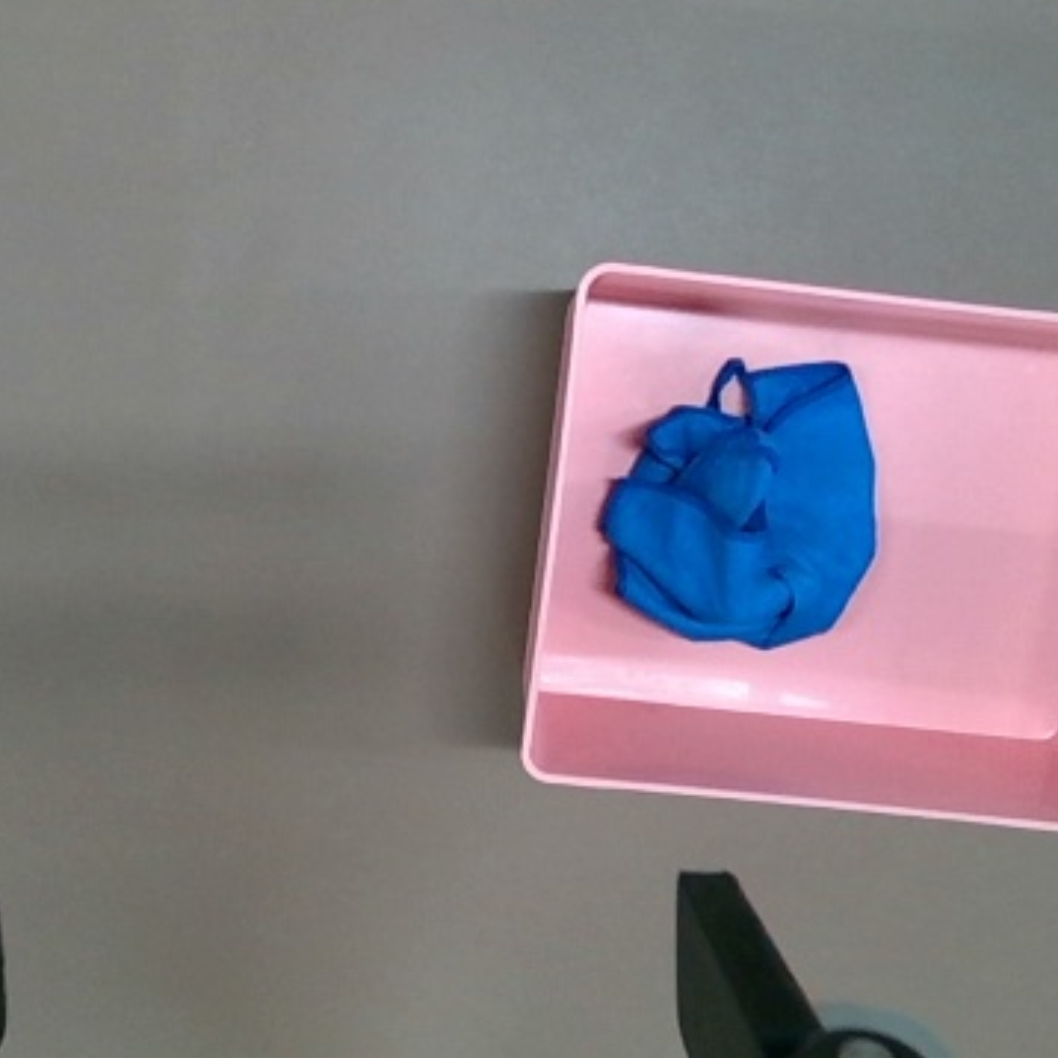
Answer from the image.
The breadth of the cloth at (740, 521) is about 0.140 m.
